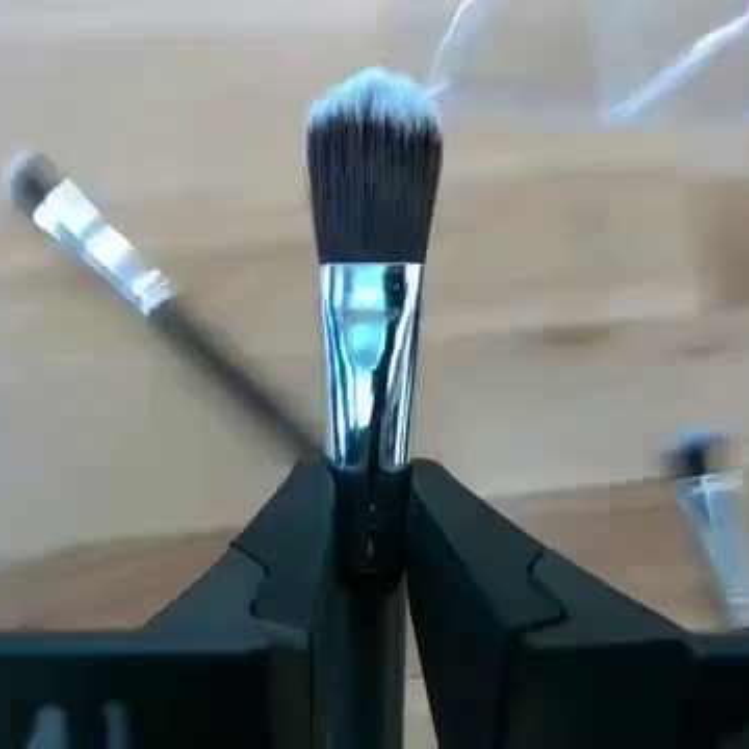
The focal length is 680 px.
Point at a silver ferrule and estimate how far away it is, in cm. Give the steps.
Position in the image: (67, 217)
Edge pixels: (47, 196), (157, 306)
Apparent size = √((157 − 47)² + (306 − 196)²) = 156 px
Actual size ≈ 4.2 cm
Distance = focal length × actual size ÷ apparent size = 680 × 4.2 ÷ 156 = 18.3 cm
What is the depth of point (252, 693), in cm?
3.5
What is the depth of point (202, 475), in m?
0.175
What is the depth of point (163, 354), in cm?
17.7
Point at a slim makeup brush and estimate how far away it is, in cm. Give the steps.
Position in the image: (373, 132)
Edge pixels: (374, 69), (374, 573)
Apparent size = 573 − 69 = 504 px
Actual size ≈ 6.7 cm
Distance = focal length × actual size ÷ apparent size = 680 × 6.7 ÷ 504 = 9.0 cm
